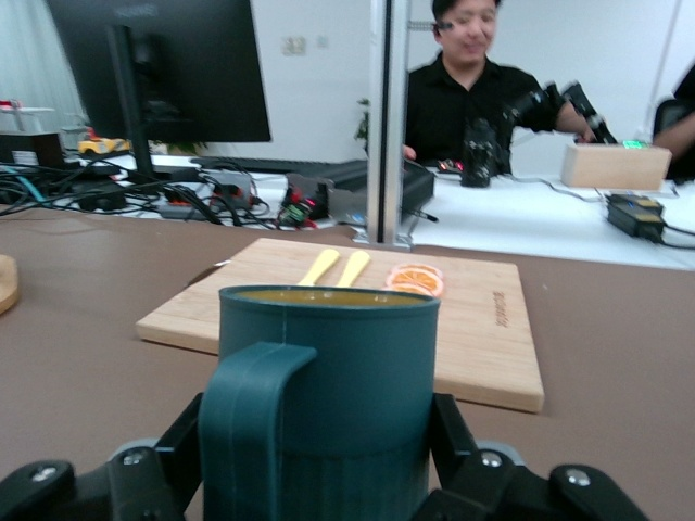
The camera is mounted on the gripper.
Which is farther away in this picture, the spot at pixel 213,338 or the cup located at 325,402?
the spot at pixel 213,338

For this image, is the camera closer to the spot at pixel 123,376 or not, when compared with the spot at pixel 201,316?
yes

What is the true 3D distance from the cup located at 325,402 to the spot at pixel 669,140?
163.1cm

